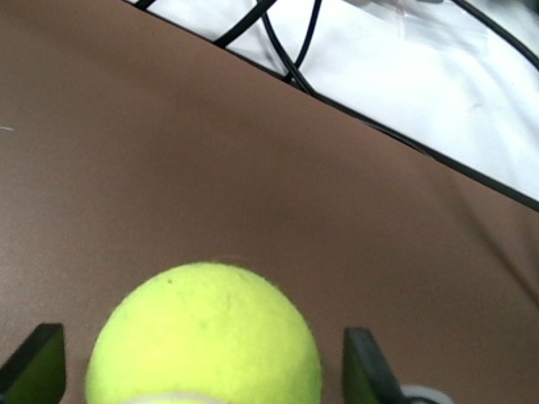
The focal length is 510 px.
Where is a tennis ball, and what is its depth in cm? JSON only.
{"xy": [205, 365], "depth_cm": 12.5}
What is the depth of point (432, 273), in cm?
20.7
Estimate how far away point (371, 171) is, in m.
0.224
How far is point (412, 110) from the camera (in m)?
0.252
